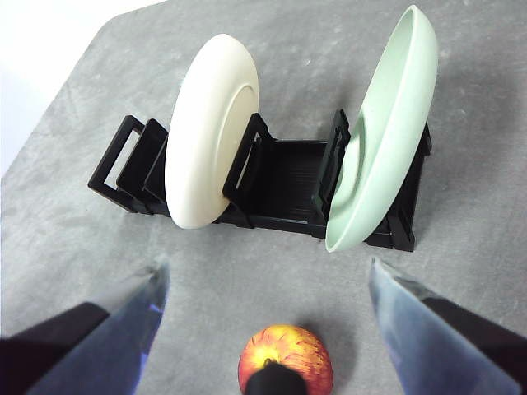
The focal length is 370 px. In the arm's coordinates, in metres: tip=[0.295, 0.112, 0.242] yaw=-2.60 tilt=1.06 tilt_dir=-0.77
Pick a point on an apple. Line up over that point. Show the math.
Apple: pixel (286, 355)
Where the gripper would land: (380, 380)
Offset right in the picture ~ -0.057 m
Offset up in the picture ~ 0.011 m
Picture right, in the arm's axes = (cos(yaw), sin(yaw)) = (cos(-2.60), sin(-2.60)) = (-0.857, -0.516)
Picture up, in the arm's axes = (-sin(yaw), cos(yaw)) = (0.516, -0.857)
Move = offset right * picture right + offset up * picture up = -0.057 * (-0.857, -0.516) + 0.011 * (0.516, -0.857) = (0.055, 0.020) m
New position = tip + move = (0.295, 0.112) + (0.055, 0.020) = (0.350, 0.132) m
Length of the move = sqrt(0.055**2 + 0.020**2) = 0.059 m
Lined up before moving (within 0.02 m)? 0.059 >= 0.02, so no
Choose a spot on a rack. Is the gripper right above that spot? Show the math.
Rack: pixel (280, 176)
Where the gripper would land: (380, 380)
Offset right in the picture ~ -0.079 m
Offset up in the picture ~ 0.225 m
Picture right, in the arm's axes = (cos(yaw), sin(yaw)) = (cos(-2.60), sin(-2.60)) = (-0.857, -0.516)
Picture up, in the arm's axes = (-sin(yaw), cos(yaw)) = (0.516, -0.857)
Move = offset right * picture right + offset up * picture up = -0.079 * (-0.857, -0.516) + 0.225 * (0.516, -0.857) = (0.184, -0.152) m
New position = tip + move = (0.295, 0.112) + (0.184, -0.152) = (0.479, -0.040) m
Length of the move = sqrt(0.184**2 + (-0.152)**2) = 0.239 m
Lined up (within 0.02 m)? 0.239 >= 0.02, so no
